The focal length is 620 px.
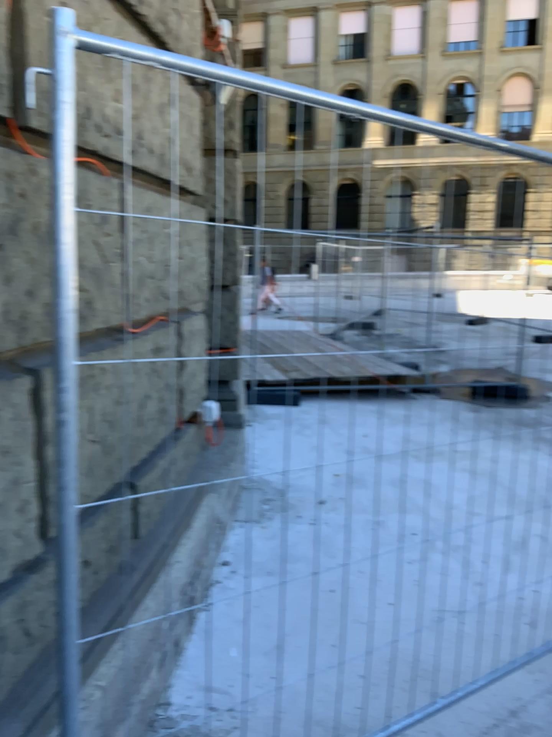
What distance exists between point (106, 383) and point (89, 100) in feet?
2.65

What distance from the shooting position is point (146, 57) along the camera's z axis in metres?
1.16

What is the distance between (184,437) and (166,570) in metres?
0.59

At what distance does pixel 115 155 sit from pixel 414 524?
9.69ft

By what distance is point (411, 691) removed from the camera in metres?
2.47

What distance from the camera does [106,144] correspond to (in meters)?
1.85

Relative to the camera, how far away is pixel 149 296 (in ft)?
7.51

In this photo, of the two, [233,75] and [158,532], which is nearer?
[233,75]

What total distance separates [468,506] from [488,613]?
1.26 meters

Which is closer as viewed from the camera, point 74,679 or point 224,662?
point 74,679

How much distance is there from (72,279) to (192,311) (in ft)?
5.69

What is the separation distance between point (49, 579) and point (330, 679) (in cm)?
142

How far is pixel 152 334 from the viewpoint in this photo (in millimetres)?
2365

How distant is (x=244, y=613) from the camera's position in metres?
2.90

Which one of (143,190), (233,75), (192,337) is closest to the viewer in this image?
(233,75)

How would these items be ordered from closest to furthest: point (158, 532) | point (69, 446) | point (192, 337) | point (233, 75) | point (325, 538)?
point (69, 446)
point (233, 75)
point (158, 532)
point (192, 337)
point (325, 538)

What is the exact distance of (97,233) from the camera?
1828mm

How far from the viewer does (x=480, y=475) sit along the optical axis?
4.74 m

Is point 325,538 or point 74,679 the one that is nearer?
point 74,679

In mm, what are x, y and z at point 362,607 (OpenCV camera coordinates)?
(417, 1180, 3037)

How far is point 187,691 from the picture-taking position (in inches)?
93.8

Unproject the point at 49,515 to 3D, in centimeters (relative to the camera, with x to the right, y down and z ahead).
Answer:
(-59, 38, 160)

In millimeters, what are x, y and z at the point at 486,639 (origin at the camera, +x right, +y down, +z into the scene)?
(947, 1236, 2812)
